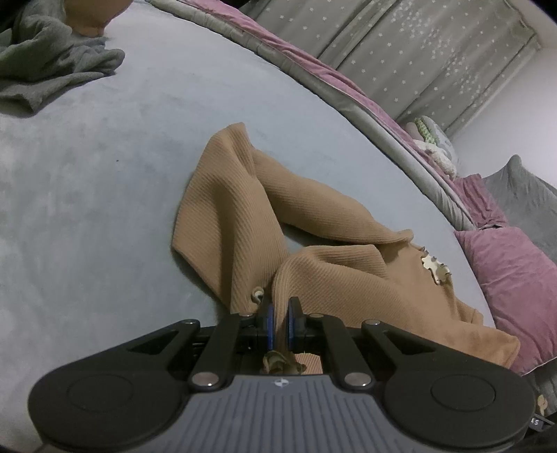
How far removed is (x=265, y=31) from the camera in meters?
0.788

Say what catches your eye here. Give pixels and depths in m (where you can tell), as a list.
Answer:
- grey-blue bed cover [87,174]: 0.145 m
- grey cushion [522,194]
- grey garment [45,66]
- star-patterned curtain [434,52]: 1.504 m
- tan ribbed knit garment [243,216]: 0.155 m

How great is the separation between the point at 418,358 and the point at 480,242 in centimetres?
101.5

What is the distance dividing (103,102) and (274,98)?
1.275ft

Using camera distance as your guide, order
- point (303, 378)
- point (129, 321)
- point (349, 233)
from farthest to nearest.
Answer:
point (349, 233) > point (129, 321) > point (303, 378)

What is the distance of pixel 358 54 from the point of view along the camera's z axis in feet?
5.609

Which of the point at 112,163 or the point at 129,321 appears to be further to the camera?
the point at 112,163

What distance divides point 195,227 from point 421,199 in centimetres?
84.8

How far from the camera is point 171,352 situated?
0.071m

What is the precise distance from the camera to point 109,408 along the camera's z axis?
0.041 m

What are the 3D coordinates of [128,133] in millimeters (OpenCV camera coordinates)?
(-139, -98, 192)

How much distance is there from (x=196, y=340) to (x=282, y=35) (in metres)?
2.421

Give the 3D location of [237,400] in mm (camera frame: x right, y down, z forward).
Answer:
(-10, 38, 53)

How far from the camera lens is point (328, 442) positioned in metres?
0.040

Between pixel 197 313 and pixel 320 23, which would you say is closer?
pixel 197 313

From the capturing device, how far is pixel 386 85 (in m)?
1.830

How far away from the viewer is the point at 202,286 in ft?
0.517

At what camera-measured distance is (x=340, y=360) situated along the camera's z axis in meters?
0.069
